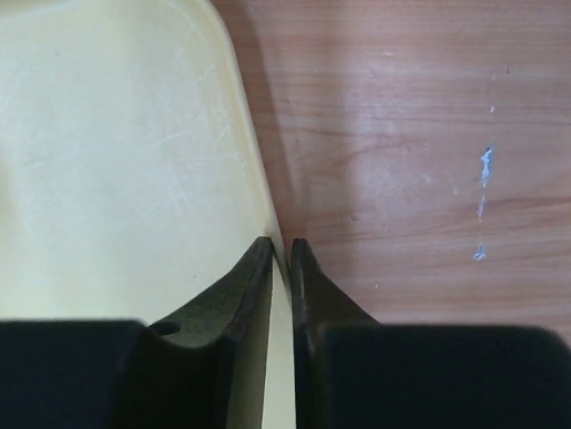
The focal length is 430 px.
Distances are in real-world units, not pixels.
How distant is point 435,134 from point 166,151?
3.51 inches

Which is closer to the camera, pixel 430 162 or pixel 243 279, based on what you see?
pixel 243 279

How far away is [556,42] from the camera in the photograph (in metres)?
0.13

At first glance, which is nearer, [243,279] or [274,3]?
[243,279]

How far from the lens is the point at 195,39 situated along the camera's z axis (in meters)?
0.13

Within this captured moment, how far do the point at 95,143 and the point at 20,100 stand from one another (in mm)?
27

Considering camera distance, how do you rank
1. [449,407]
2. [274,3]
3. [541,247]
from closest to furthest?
1. [449,407]
2. [274,3]
3. [541,247]

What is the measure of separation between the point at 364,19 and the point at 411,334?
11.9cm

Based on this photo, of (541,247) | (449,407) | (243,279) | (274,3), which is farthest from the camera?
(541,247)

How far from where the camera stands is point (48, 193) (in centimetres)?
15.1

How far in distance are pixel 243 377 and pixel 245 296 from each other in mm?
27

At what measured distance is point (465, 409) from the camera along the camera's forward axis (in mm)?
30

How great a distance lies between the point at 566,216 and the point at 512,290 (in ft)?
0.11

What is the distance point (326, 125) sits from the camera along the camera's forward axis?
14.1cm

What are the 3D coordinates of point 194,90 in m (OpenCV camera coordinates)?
(-0.029, -0.040, 0.138)

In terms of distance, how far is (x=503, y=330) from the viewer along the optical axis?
0.03 metres

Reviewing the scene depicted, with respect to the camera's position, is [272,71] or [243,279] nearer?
[243,279]

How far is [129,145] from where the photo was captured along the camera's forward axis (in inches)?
5.68

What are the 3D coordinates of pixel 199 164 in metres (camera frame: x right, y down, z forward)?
(-0.029, -0.017, 0.145)

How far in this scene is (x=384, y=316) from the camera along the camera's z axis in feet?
0.54

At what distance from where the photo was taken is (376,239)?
6.07 inches

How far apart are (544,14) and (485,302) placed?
0.10 metres

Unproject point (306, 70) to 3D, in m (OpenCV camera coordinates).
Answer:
(0.007, -0.046, 0.136)
